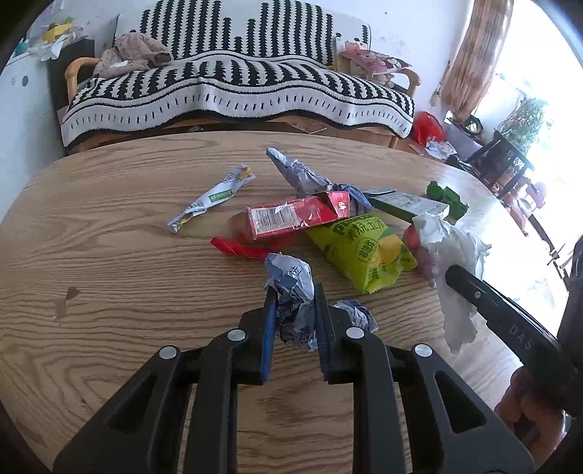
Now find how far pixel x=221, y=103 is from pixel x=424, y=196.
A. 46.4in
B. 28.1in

B. 28.1in

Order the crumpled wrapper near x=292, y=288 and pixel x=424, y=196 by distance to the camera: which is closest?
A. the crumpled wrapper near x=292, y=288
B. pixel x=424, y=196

A. the crumpled wrapper near x=292, y=288

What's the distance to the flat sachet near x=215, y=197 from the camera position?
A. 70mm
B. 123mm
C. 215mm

C. 215mm

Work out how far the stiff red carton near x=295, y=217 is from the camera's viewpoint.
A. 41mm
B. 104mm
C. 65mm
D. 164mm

D. 164mm

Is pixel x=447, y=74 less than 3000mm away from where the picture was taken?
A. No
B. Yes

B. Yes

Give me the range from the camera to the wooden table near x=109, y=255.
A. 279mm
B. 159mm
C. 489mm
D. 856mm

B. 159mm

